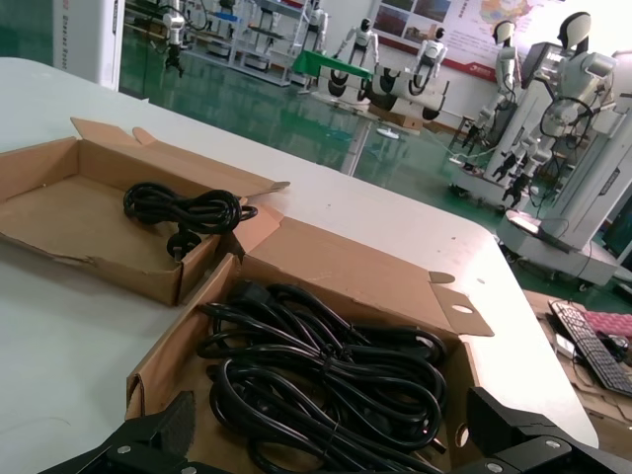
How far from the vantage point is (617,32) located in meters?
3.021

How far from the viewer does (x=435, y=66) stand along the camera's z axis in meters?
3.936

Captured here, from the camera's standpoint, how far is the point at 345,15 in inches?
162.96

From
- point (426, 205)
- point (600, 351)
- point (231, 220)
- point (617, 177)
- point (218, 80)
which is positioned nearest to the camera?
point (231, 220)

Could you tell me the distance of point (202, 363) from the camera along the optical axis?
1.036 ft

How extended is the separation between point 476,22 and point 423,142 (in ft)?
4.280

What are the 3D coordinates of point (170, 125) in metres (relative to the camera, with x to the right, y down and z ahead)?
(-0.302, -0.233, 0.792)

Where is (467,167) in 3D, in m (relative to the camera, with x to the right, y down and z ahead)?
(1.042, -0.497, 2.677)

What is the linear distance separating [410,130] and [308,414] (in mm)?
1539

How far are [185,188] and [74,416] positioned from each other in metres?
0.307

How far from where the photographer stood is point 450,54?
4107mm

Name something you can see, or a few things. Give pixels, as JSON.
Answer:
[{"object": "cables", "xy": [326, 366]}]

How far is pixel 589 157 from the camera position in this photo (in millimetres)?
1836

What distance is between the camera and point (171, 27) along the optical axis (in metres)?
2.130

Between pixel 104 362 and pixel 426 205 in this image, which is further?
pixel 426 205

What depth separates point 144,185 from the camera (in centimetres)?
46.8

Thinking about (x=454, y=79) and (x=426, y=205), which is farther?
(x=454, y=79)

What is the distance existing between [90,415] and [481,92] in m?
4.702
